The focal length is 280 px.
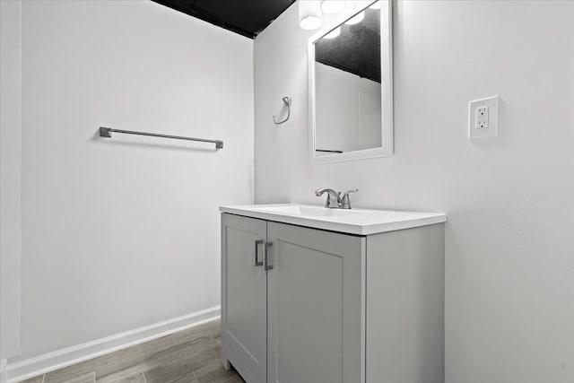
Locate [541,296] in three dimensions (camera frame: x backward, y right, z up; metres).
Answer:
(-0.84, 0.75, -0.31)

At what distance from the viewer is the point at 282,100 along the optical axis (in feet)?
6.25

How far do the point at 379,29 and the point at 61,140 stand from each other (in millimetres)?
1642

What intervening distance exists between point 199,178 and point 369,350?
153 centimetres

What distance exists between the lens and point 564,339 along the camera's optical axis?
0.80 metres

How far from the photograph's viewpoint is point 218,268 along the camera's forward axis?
2.03 m

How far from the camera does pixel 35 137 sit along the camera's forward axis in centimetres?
140

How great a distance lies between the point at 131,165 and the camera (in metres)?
1.68

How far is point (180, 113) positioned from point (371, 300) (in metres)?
1.63

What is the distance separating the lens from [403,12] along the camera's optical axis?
3.85ft

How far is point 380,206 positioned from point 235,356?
0.97 m

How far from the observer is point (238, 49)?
2.14 m

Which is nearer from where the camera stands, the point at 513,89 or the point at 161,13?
the point at 513,89

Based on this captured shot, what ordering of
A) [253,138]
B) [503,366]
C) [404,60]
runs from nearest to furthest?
[503,366] < [404,60] < [253,138]

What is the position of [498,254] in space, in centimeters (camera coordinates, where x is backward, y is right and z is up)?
(-93, 69, -20)

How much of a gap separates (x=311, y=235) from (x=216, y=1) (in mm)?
1693

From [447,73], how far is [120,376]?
1962mm

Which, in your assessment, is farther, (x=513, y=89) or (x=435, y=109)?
(x=435, y=109)

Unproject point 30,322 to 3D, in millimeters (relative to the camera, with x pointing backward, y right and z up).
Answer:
(-1396, -1258, -643)

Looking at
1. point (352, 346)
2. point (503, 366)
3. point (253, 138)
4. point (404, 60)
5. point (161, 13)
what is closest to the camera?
point (352, 346)

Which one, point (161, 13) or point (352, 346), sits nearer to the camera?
point (352, 346)

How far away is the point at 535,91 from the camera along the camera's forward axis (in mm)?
840

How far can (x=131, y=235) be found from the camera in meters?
1.69
